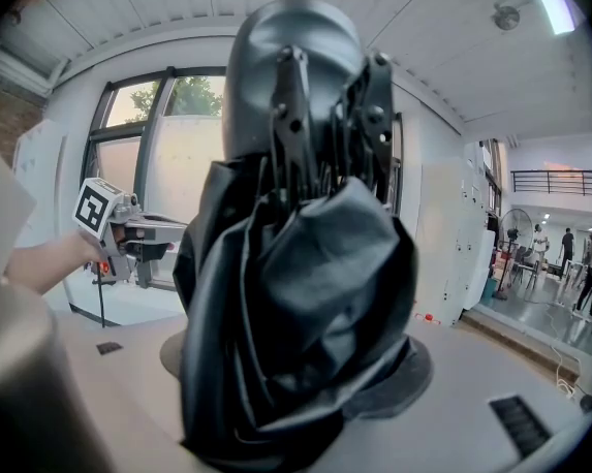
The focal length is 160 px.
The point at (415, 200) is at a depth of 52.7in.
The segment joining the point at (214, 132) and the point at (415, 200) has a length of 79.8in.
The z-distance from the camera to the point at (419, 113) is 45.2in.
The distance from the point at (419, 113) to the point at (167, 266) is 122.4in.
